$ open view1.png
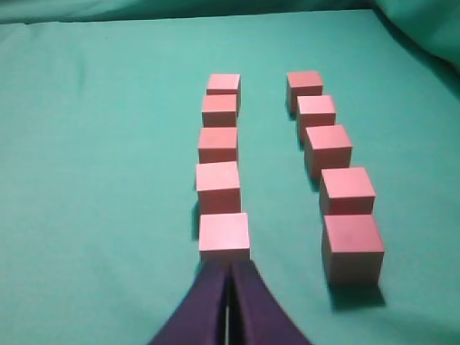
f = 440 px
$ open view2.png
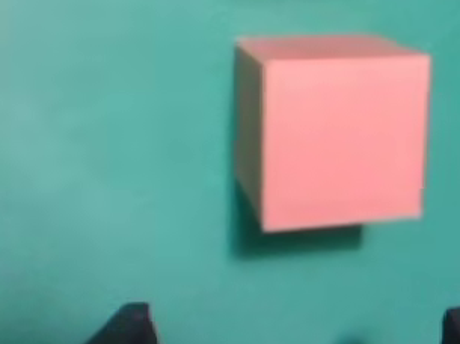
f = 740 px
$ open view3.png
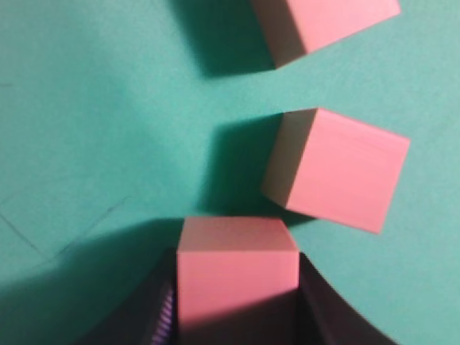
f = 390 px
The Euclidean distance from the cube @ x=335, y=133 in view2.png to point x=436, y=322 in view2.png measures 72 mm.
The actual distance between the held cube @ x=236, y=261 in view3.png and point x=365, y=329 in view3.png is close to 32 mm.
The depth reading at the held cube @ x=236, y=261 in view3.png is 95 mm.
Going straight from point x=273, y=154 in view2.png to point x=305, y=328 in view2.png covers 60 mm.
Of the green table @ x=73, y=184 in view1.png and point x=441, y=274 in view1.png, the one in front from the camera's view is point x=441, y=274 in view1.png.
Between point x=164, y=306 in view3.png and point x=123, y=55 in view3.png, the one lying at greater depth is point x=123, y=55 in view3.png.
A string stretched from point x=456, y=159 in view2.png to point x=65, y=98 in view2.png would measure 87 mm.
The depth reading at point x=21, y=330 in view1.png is 254 mm.
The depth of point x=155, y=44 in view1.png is 576 mm.
